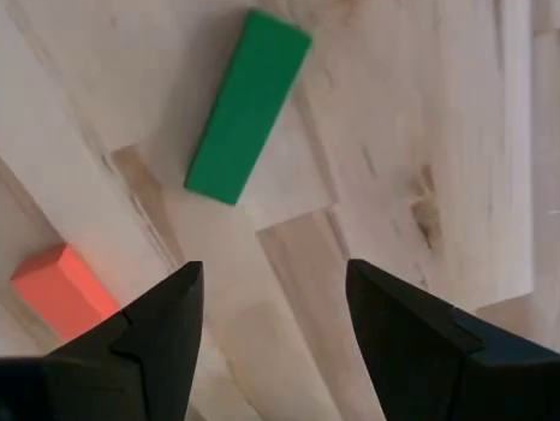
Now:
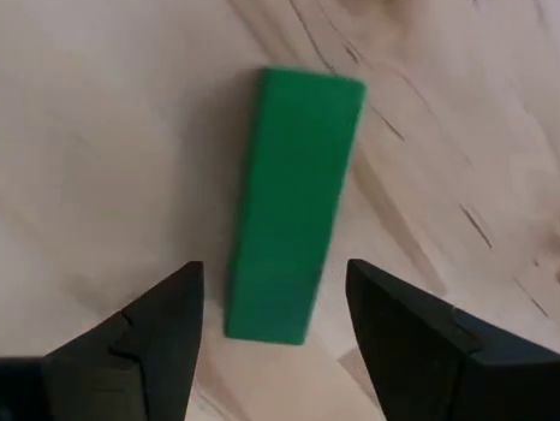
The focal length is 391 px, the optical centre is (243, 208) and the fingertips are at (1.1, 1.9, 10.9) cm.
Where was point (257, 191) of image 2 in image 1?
[229, 92]
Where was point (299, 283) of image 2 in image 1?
[242, 160]
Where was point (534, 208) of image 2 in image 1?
[405, 157]
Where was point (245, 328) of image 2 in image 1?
[198, 185]
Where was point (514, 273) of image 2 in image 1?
[385, 200]
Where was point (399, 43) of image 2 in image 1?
[345, 17]
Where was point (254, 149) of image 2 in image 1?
[233, 63]
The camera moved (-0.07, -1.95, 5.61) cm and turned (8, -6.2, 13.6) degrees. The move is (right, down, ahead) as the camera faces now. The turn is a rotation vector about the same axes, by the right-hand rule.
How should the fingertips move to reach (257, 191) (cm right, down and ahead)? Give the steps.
In image 1: (229, 92)
Lens distortion: small
Corrected for the turn = (229, 92) rotated by (-8, 6.2, -13.6) degrees = (251, 150)
Parallax in y = 150 - 191 = -41 px
Pixels from centre = 150 - 208 = -58 px
Depth = (focal length × move down - pixels from centre × move ahead) / parallax = (391 × (-1.95) - (-58) × 5.61) / (-41) = (-762.45 - (-325.38)) / (-41) = -437.07 / (-41) = 10.7 cm
Right of the camera = (x - centre x) × depth / focal length = (257 - 243) × 10.7 / 391 = 0.4 cm
Down from the camera = (y - centre y) × depth / focal length = (191 - 208) × 10.7 / 391 = -0.5 cm
Offset = (right, down, depth) - fingertips = (0.4, -0.5, 10.7) - (1.1, 1.9, 10.9) = (-0.7, -2.4, -0.2) cm
Between the fingers? no
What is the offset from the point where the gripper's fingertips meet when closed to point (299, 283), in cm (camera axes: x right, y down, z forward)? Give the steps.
In image 1: (242, 160)
Lens distortion: small
Corrected for the turn = (242, 160) rotated by (-8, 6.2, -13.6) degrees = (279, 211)
Parallax in y = 211 - 283 = -72 px
Pixels from centre = 211 - 208 = 3 px
Depth = (focal length × move down - pixels from centre × move ahead) / parallax = (391 × (-1.95) - 3 × 5.61) / (-72) = (-762.45 - 16.83) / (-72) = -779.28 / (-72) = 10.8 cm
Right of the camera = (x - centre x) × depth / focal length = (299 - 243) × 10.8 / 391 = 1.5 cm
Down from the camera = (y - centre y) × depth / focal length = (283 - 208) × 10.8 / 391 = 2.1 cm
Offset = (right, down, depth) - fingertips = (1.5, 2.1, 10.8) - (1.1, 1.9, 10.9) = (0.4, 0.2, -0.1) cm
Between the fingers? yes
